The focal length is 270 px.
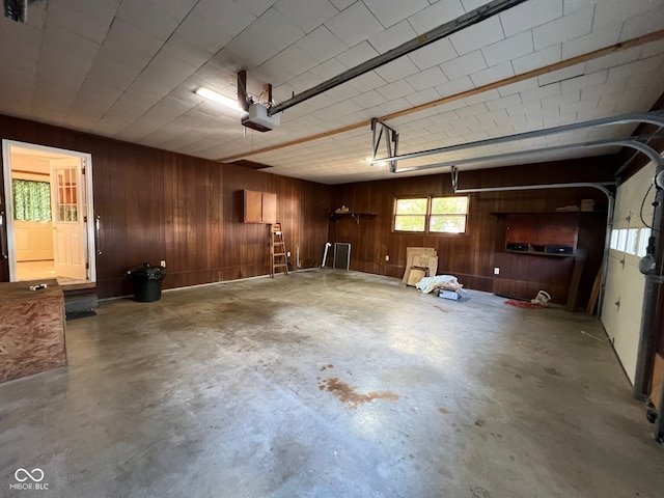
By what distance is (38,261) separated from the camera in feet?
23.7

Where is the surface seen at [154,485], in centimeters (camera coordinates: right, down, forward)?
(-93, 123, 142)

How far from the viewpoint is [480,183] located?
6129 mm

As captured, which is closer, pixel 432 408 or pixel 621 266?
pixel 432 408

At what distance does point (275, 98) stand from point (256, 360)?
280 cm

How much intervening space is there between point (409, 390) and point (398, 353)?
27.3 inches

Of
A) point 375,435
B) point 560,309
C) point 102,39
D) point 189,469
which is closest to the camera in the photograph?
point 189,469

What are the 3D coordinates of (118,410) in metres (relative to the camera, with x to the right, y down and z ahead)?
(-1.55, 1.17, 1.98)

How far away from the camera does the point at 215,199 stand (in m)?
6.24

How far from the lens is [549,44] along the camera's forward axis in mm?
2018

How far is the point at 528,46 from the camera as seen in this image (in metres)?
2.05

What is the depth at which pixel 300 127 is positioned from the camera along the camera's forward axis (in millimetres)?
3885

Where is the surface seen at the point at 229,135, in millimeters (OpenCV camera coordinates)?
(-1626, -1808, 4332)

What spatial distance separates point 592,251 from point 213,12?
21.5 ft

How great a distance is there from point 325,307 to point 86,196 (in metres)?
4.41

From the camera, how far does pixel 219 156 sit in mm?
5688

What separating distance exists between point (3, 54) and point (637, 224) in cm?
631

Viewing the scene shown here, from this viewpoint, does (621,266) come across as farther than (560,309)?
No

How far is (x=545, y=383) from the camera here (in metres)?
2.49

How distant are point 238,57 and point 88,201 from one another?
160 inches

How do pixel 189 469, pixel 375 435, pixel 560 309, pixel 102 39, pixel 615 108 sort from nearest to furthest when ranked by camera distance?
pixel 189 469 < pixel 375 435 < pixel 102 39 < pixel 615 108 < pixel 560 309

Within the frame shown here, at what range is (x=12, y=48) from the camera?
2225mm

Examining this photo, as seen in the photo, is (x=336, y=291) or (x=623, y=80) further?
(x=336, y=291)
